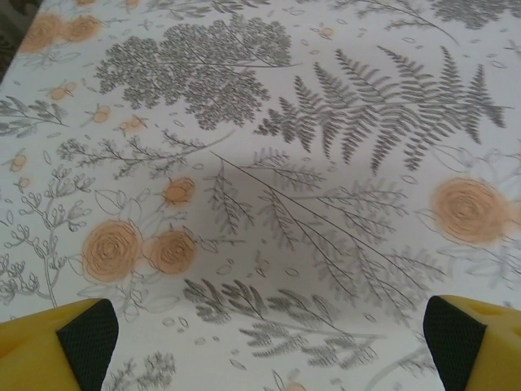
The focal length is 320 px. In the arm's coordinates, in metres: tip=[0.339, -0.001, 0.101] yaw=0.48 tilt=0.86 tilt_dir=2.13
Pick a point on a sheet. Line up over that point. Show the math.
Sheet: pixel (264, 174)
Spot straight below the gripper: (284, 320)
Error right in the image: about -0.009 m
Error up in the image: about 0.087 m
Image right, in the arm's axes = (cos(yaw), sin(yaw)) = (cos(0.48), sin(0.48)) = (0.887, 0.462)
Image up, in the arm's axes = (-sin(yaw), cos(yaw)) = (-0.462, 0.887)
Move = error right * image right + error up * image up = -0.009 * (0.887, 0.462) + 0.087 * (-0.462, 0.887) = (-0.048, 0.073) m
New position = tip + move = (0.339, -0.001) + (-0.048, 0.073) = (0.291, 0.072) m
Length of the move = sqrt((-0.048)^2 + 0.073^2) = 0.087 m
Lined up to begin with (within 0.02 m)? 0.087 >= 0.02, so no
